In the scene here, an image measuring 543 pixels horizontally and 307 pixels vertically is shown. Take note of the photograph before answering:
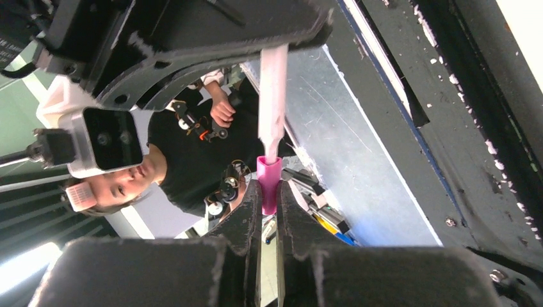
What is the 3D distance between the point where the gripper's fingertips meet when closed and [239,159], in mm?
866

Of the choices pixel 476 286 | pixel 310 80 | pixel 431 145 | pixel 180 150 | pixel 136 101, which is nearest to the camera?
pixel 476 286

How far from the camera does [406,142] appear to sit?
10.14 inches

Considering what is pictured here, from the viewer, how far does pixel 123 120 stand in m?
0.192

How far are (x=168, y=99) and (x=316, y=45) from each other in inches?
3.97

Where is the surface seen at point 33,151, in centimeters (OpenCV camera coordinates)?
(-13.9, -0.1, 15.8)

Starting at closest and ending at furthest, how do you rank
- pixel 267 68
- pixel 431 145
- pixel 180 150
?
1. pixel 267 68
2. pixel 431 145
3. pixel 180 150

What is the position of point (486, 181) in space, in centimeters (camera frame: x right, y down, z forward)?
(15.7, 2.1, 20.1)

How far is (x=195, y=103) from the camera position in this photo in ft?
3.129

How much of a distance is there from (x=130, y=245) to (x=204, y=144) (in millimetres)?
973

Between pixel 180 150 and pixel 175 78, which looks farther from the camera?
pixel 180 150

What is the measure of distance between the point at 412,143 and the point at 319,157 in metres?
0.314

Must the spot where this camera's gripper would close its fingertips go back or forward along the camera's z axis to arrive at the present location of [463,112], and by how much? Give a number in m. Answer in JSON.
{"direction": "forward", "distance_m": 0.034}

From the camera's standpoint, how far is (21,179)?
9.873 ft

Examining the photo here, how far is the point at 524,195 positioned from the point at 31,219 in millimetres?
3949

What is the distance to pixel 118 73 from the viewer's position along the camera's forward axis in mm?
141

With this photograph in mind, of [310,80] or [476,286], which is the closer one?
[476,286]

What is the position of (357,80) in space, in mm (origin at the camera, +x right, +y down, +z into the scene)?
(81, -71, 267)

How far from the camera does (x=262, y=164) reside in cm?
13.6

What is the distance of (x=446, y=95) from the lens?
18.8 cm

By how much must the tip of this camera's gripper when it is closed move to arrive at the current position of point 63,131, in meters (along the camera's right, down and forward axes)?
(-0.124, -0.030, 0.013)

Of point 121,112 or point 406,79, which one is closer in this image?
point 121,112

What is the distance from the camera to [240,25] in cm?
12.6

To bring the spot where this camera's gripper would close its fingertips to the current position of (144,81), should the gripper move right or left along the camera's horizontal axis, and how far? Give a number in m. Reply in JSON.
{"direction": "left", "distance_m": 0.066}

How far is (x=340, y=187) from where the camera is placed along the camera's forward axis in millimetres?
562

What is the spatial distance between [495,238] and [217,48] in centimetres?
26.5

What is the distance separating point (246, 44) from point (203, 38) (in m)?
0.022
